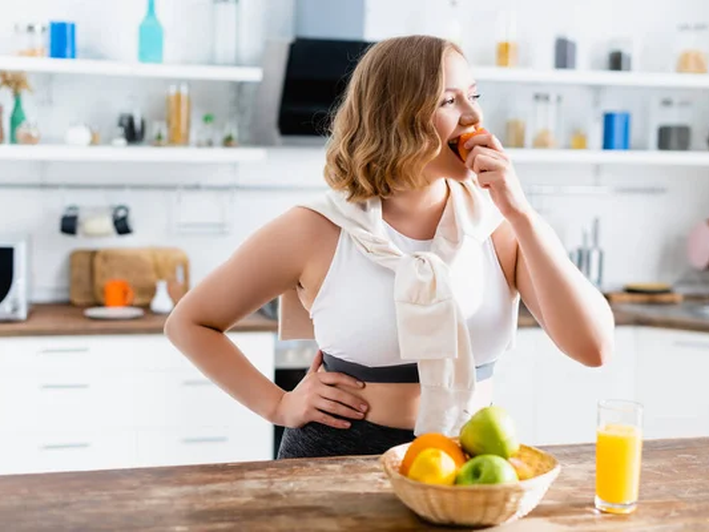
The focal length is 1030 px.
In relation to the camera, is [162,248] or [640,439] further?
[162,248]

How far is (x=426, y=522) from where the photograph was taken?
139cm

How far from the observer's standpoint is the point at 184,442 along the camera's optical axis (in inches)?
140

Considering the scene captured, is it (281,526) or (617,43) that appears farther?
(617,43)

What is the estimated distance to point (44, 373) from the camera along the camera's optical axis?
11.3 ft

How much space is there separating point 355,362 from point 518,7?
290 cm

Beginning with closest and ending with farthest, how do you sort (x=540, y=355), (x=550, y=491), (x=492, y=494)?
(x=492, y=494)
(x=550, y=491)
(x=540, y=355)

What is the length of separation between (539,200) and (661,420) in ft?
3.72

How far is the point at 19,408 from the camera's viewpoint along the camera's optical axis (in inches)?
135

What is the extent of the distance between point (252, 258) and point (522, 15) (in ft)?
9.34

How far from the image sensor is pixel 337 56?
3.79 meters

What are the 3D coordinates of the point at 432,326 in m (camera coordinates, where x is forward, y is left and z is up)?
(1.78, -0.14, -0.10)

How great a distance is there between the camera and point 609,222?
456 cm

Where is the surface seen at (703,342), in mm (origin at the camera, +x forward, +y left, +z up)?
(3707, -1260, -277)

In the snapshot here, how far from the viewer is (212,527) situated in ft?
4.50

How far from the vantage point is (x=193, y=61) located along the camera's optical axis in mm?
4078

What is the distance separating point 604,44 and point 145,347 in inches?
93.9

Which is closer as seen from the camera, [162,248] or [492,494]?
[492,494]

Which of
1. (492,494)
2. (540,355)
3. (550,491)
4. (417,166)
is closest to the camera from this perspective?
(492,494)

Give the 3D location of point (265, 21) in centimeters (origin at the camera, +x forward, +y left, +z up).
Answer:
(414, 36, 98)

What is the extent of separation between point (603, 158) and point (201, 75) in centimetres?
167

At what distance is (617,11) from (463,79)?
290cm

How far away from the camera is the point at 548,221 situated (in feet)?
14.6
